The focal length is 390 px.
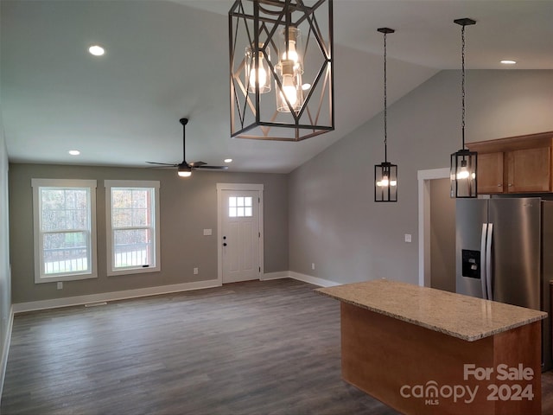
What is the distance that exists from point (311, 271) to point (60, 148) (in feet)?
16.7

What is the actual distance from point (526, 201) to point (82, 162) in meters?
6.45

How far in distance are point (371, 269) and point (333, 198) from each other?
1.57m

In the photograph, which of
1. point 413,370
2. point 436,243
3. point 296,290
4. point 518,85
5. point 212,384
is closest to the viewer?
point 413,370

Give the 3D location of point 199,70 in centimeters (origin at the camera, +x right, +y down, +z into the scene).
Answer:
(-86, -152, 434)

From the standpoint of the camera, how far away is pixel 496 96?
4.71 metres

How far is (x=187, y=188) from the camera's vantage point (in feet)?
25.3

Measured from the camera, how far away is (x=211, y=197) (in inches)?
314

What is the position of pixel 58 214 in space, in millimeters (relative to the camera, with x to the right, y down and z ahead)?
(-3721, 125, 6648)

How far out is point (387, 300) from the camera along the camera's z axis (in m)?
3.05

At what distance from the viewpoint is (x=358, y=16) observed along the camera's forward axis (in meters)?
3.10

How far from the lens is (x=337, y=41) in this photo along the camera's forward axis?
12.9 feet

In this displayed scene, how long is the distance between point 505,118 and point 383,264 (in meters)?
2.76

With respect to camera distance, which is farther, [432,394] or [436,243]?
[436,243]

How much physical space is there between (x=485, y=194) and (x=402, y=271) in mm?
1931

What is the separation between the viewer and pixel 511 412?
2604 mm

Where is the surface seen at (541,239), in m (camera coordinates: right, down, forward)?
(2.52, 0.30, 3.71)

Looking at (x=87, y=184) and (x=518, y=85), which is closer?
(x=518, y=85)

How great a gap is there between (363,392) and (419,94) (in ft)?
13.6

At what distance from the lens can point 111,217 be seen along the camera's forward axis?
6.99 m

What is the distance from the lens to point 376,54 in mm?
4500

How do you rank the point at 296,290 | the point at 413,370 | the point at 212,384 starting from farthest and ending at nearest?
the point at 296,290, the point at 212,384, the point at 413,370
